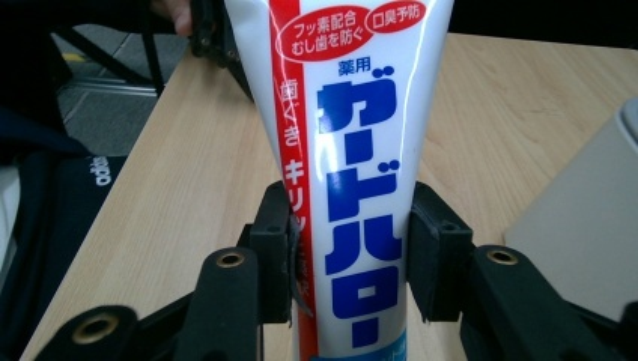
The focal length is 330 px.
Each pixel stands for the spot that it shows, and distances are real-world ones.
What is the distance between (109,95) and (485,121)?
109.4 cm

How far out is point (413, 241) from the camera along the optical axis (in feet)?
0.265

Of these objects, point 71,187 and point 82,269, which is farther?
point 71,187

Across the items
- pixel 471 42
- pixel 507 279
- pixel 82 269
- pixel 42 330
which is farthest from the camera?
pixel 471 42

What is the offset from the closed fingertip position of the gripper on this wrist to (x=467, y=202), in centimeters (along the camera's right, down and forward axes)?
(10.5, 1.0, 13.8)

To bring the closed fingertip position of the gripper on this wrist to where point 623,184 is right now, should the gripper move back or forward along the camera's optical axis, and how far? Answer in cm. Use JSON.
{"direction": "forward", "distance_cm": 2.0}

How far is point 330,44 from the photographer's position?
0.221 feet

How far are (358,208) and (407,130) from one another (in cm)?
2.1

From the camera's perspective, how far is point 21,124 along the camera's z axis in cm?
28.8

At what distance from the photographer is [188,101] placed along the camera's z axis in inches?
11.96

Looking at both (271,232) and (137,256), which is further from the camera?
(137,256)

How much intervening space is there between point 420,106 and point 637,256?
0.124 m

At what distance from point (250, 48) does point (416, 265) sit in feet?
0.209

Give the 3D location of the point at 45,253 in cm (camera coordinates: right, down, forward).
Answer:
(-21.5, 5.8, 25.6)

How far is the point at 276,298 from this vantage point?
0.073 metres

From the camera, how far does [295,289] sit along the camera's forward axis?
8.2cm

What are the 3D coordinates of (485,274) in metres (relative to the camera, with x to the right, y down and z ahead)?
(0.031, 0.018, 0.061)

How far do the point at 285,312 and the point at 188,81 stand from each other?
1.000ft

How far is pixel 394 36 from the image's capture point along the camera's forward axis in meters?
0.068

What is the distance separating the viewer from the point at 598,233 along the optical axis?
0.477 ft

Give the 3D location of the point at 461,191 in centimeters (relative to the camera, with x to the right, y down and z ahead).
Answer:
(11.2, 0.9, 25.7)

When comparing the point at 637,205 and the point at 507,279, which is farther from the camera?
the point at 637,205

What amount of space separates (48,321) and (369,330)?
18.9 centimetres

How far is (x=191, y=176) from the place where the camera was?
0.816 ft

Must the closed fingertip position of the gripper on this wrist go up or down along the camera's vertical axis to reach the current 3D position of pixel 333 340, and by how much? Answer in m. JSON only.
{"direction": "down", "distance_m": 0.035}

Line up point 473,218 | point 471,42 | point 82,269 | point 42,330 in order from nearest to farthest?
point 42,330 → point 82,269 → point 473,218 → point 471,42

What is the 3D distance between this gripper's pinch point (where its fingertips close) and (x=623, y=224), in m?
0.118
